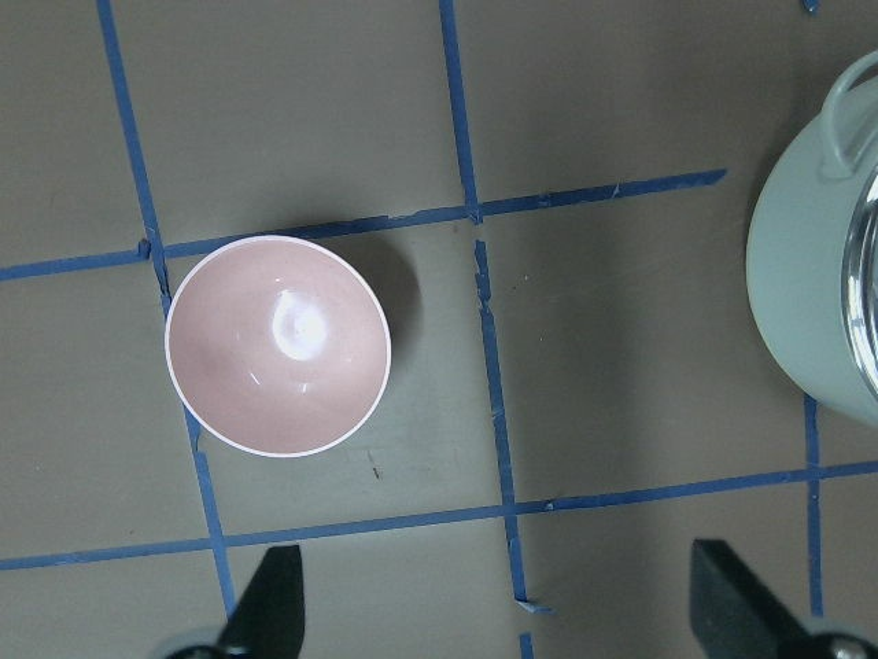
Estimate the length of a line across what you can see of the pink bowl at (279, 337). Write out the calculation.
Actual size ≈ 14.8 cm
Opposite edges: (277, 236), (277, 456)
Size in pixels = 456 - 236 = 220 px
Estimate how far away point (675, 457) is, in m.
0.50
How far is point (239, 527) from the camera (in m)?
0.52
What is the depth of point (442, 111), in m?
0.45
